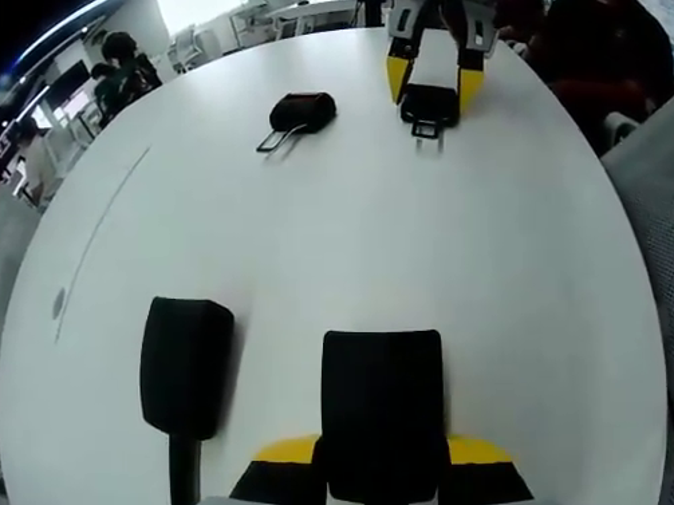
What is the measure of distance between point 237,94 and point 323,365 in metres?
0.381

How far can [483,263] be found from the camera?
15.2 cm

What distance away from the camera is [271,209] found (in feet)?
0.655

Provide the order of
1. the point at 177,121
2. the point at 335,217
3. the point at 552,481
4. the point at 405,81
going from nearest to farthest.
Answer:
the point at 552,481
the point at 335,217
the point at 405,81
the point at 177,121

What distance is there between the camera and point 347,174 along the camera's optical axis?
0.206 m

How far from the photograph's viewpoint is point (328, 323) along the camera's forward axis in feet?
0.488

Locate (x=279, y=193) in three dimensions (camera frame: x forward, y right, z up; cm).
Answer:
(20.7, -4.3, 4.4)

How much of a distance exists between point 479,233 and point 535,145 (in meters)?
0.136

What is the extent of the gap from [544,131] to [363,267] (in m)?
0.241

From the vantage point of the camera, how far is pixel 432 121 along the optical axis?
0.219 m

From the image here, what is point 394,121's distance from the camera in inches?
9.34

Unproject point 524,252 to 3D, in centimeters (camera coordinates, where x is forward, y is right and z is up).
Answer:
(15.1, 11.7, 0.4)

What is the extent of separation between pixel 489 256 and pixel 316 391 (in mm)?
126

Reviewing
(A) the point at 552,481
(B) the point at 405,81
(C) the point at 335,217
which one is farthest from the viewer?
(B) the point at 405,81

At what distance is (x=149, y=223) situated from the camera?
0.228 metres

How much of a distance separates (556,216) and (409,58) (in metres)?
0.184

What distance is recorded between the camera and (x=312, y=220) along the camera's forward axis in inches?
7.39

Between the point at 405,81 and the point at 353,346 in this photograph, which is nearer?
the point at 353,346

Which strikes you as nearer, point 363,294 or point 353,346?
point 353,346

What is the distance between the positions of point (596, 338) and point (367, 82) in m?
0.331

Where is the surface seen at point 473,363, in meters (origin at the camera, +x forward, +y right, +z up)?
(0.124, 0.069, -0.055)

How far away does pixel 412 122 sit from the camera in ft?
0.741

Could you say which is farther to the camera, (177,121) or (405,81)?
(177,121)
